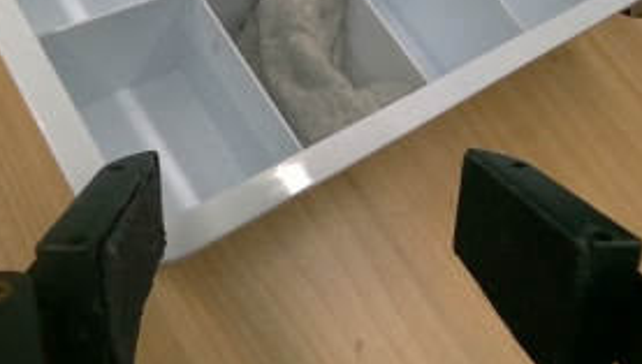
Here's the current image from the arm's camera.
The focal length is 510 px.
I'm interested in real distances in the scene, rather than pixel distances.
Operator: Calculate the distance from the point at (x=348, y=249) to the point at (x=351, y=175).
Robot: It comes to 3.4 cm.
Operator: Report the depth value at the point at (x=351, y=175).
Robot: 22.8 cm, roughly.
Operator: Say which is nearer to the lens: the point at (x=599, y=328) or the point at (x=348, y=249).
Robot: The point at (x=599, y=328) is closest.
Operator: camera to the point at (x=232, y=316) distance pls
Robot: Somewhere near 19.1 cm.
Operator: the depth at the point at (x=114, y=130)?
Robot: 19.3 cm or so.
